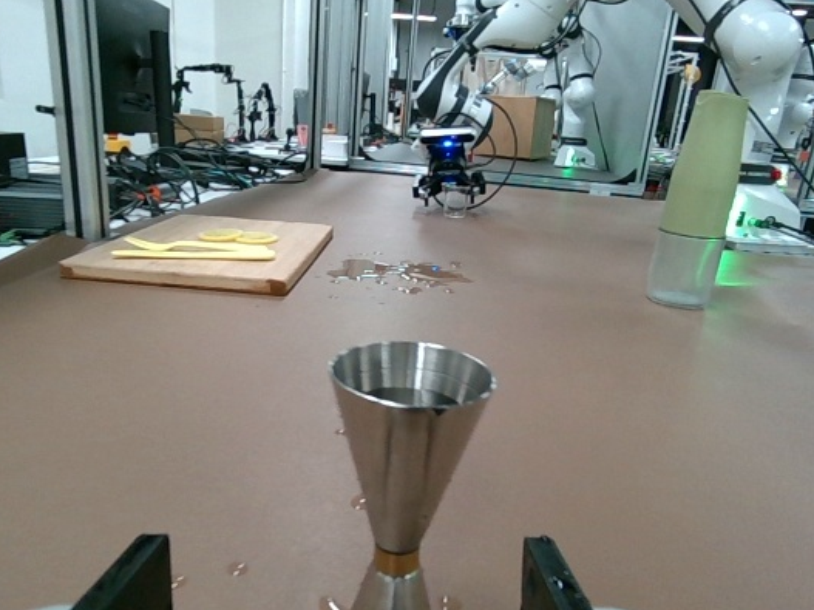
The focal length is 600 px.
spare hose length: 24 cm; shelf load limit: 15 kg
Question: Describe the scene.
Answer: A metal jigger stands on a brown-covered table between two dark gripper fingers, with drops of liquid around it and a puddle farther back. A wooden board with yellow utensils and round yellow slices is on the left, and a clear container with a green upper part is on the right. White robot arms, cardboard boxes, a monitor and tangled cables are in the background.

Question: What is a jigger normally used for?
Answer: It is used to measure liquids, usually spirits for mixed drinks.

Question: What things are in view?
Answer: A metal jigger, a wooden board with yellow utensils and round yellow slices, spilled liquid, a clear container with a green upper part, a small clear cup, robot arms, a monitor, cardboard boxes and cables are in view.

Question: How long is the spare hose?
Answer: The spare hose is 24 cm long.

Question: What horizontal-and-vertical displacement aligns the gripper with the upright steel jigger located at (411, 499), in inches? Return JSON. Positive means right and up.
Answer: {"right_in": 0.7, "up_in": 0.4}

